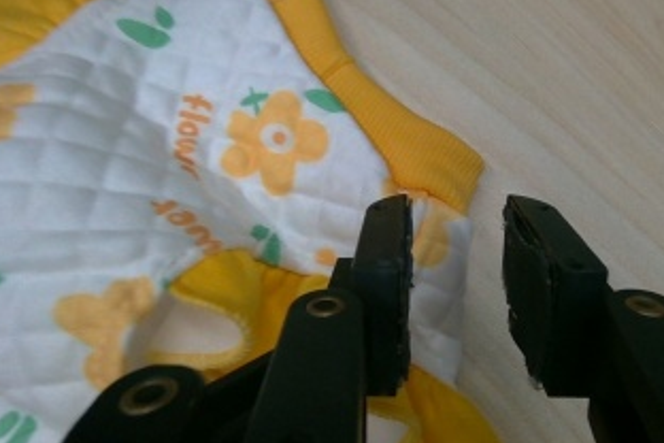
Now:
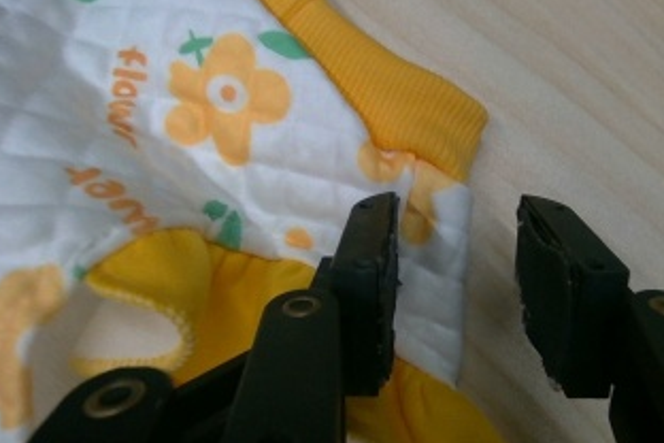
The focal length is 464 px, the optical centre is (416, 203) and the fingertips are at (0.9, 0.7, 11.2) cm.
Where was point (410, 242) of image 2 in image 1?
[423, 264]
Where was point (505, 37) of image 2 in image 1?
[498, 99]
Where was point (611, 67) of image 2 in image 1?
[585, 127]
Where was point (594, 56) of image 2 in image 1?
[571, 118]
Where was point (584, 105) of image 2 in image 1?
[562, 158]
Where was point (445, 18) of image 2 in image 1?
[450, 81]
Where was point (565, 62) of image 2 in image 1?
[546, 122]
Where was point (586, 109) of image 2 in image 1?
[563, 161]
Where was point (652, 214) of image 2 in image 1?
[615, 249]
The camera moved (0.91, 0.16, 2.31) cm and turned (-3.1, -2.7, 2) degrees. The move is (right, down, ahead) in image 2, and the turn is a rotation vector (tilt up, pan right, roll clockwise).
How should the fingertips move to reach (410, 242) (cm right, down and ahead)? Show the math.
Match in image 1: (423, 264)
Lens distortion: small
Without the rotation = (423, 264) rotated by (3.1, 2.7, -2) degrees = (446, 238)
Shift in x = 446 - 410 = 36 px
Pixels from centre = 446 - 416 = 30 px
Depth = (focal length * move right - pixels from centre * move ahead) / shift = (464 * 0.91 - 30 * 2.31) / 36 = (422.24 - 69.3) / 36 = 352.94 / 36 = 9.8 cm
Right of the camera = (x - centre x) * depth / focal length = (410 - 416) * 9.8 / 464 = -0.1 cm
Down from the camera = (y - centre y) * depth / focal length = (242 - 203) * 9.8 / 464 = 0.8 cm
From the fingertips = (right, down, depth) - fingertips = (-0.1, 0.8, 9.8) - (0.9, 0.7, 11.2) = (-1.0, 0.1, -1.4) cm
Between the fingers? yes
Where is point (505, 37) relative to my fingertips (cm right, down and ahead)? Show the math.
Match in image 1: (498, 99)
Lens distortion: small
Without the rotation = (498, 99) rotated by (3.1, 2.7, -2) degrees = (518, 68)
Shift in y = 68 - 37 = 31 px
Pixels from centre = 68 - 203 = -135 px
Depth = (focal length * move down - pixels from centre * move ahead) / shift = (464 * 0.16 - (-135) * 2.31) / 31 = (74.24 - (-311.85)) / 31 = 386.09 / 31 = 12.5 cm
Right of the camera = (x - centre x) * depth / focal length = (505 - 416) * 12.5 / 464 = 2.4 cm
Down from the camera = (y - centre y) * depth / focal length = (37 - 203) * 12.5 / 464 = -4.5 cm
From the fingertips = (right, down, depth) - fingertips = (2.4, -4.5, 12.5) - (0.9, 0.7, 11.2) = (1.5, -5.2, 1.3) cm
Between the fingers? no
